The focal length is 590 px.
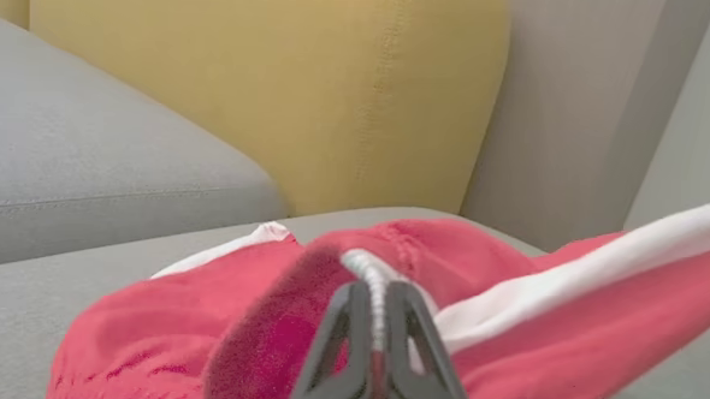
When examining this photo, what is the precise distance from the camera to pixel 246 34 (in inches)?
35.60

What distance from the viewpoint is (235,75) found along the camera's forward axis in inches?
36.31

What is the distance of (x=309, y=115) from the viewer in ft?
2.691

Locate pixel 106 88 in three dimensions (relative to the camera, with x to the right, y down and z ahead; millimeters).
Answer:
(-383, -170, 937)

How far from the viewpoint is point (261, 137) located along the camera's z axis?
2.898 feet

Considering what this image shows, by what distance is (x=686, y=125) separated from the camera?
1037 mm

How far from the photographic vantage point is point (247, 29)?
900mm

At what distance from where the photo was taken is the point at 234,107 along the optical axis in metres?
0.924

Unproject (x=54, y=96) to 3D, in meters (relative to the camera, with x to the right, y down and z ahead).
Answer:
(-0.382, -0.130, 0.773)

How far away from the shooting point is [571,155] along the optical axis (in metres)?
0.915

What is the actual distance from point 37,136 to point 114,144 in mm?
80

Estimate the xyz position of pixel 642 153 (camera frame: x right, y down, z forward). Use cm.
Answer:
(49.5, -7.9, 100.8)

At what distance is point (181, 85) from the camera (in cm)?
102.2
